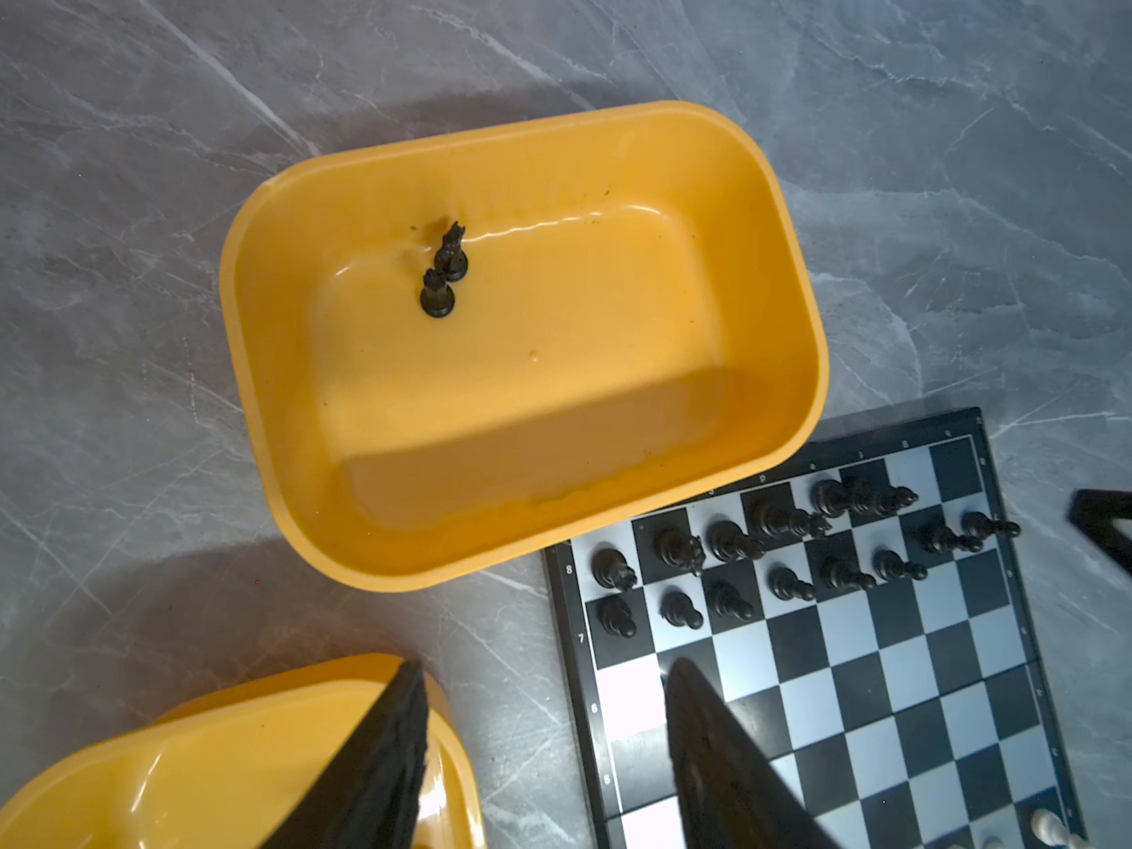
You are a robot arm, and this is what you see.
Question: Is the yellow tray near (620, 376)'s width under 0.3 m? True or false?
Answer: True.

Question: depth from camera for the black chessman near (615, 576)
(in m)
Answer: 0.220 m.

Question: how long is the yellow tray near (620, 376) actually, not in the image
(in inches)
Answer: 9.6 in.

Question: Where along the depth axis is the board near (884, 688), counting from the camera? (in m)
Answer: 0.262 m.

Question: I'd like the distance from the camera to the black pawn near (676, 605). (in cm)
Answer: 23.7 cm.

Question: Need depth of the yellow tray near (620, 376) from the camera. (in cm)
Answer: 26.7 cm.

